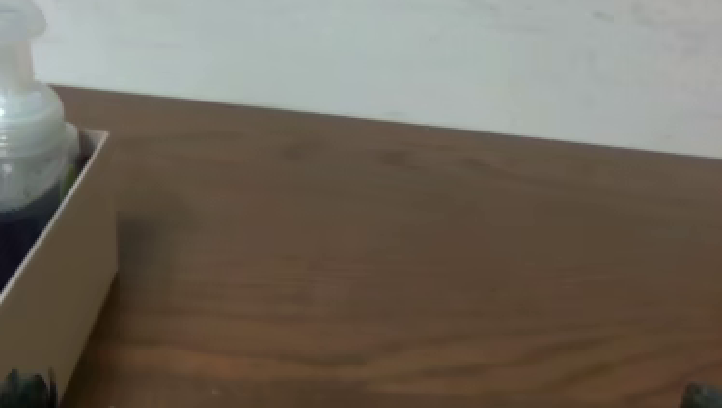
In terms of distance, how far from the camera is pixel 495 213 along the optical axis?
499 millimetres

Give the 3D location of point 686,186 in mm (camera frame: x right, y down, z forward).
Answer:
(308, -17, 592)

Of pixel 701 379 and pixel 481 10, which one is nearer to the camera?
pixel 701 379

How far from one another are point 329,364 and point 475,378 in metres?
0.08

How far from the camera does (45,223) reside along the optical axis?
0.27m

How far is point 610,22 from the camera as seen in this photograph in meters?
0.58

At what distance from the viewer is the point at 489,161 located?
57.9 centimetres

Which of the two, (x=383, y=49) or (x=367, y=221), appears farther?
(x=383, y=49)

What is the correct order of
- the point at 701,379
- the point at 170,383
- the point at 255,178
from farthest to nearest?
the point at 255,178
the point at 701,379
the point at 170,383

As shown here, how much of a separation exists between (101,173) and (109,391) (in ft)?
0.35

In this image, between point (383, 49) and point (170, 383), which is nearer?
point (170, 383)

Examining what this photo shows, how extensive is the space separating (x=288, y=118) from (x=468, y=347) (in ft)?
1.03

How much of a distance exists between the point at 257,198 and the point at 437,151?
0.623ft

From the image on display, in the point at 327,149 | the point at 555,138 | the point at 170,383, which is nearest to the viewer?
the point at 170,383

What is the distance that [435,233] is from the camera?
0.46 metres

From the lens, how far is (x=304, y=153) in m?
0.54

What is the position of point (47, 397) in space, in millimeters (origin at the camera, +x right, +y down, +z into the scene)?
(-48, 30, 96)

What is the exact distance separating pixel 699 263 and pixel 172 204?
396 millimetres

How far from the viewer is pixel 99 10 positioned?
0.56 meters

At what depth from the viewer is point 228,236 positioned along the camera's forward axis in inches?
16.58

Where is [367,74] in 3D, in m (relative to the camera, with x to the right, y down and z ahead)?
(0.006, -0.123, 0.597)

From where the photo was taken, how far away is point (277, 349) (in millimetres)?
340

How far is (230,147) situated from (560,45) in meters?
0.32
